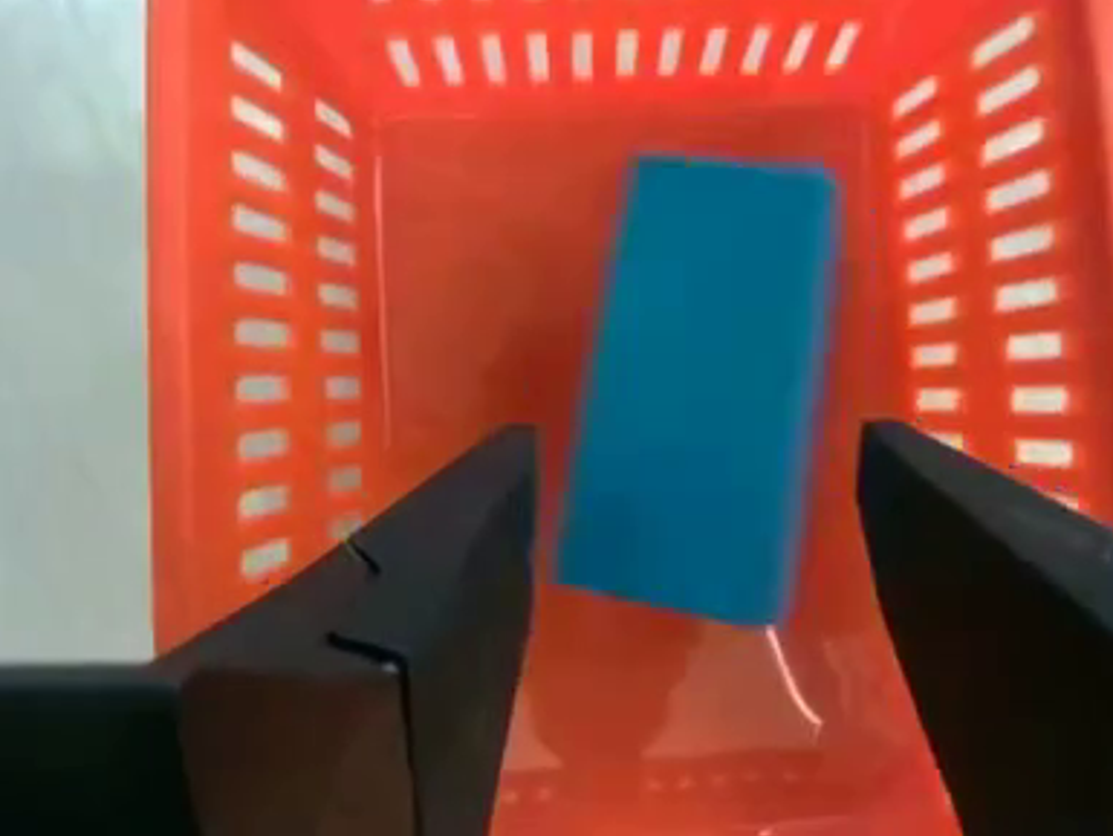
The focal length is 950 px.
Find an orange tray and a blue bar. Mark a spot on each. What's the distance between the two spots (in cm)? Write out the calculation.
Orange tray: pixel (264, 319), depth ≈ 12.1 cm
Blue bar: pixel (698, 386), depth ≈ 13.1 cm
Offset in the image plane ≈ 5.7 cm
Depth offset = 13.1 - 12.1 = 1.0 cm
Total distance = sqrt(offset in the image plane^2 + depth offset^2) = sqrt(5.7^2 + 1.0^2) = 5.8 cm
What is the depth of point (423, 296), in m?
0.16
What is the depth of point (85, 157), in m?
0.16
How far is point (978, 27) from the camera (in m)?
0.14
